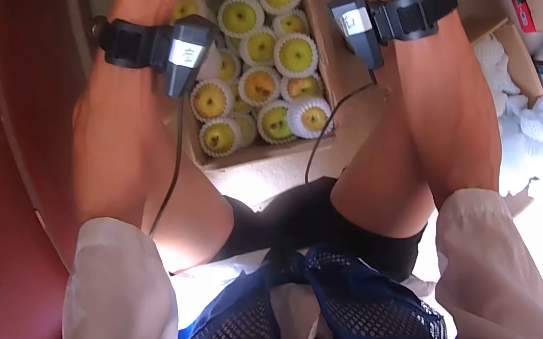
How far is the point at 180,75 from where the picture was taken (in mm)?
247

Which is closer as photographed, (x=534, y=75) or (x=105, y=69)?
(x=105, y=69)

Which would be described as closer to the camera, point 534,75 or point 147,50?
point 147,50

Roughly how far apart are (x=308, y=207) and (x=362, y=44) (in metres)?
0.327

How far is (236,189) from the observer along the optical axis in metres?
0.834

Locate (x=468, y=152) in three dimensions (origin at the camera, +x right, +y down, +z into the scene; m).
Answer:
(0.172, -0.011, 0.236)

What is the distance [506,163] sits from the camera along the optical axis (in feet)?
1.920

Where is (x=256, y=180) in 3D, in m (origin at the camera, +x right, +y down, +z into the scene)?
(-0.038, 0.030, 0.825)

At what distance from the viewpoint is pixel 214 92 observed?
1.853ft

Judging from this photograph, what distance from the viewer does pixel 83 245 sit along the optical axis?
0.244 m

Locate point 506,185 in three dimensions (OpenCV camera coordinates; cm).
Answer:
(56.0, 5.8, 60.2)

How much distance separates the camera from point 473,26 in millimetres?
609

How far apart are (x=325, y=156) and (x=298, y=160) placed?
0.235 feet

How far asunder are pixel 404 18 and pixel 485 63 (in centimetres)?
38.2

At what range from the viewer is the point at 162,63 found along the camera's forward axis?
237 millimetres

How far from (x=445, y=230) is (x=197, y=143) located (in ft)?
1.495

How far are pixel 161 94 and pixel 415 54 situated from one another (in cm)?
22.6

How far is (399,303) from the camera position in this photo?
283 millimetres

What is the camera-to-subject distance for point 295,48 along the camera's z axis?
0.505 m

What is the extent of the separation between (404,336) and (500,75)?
0.563m
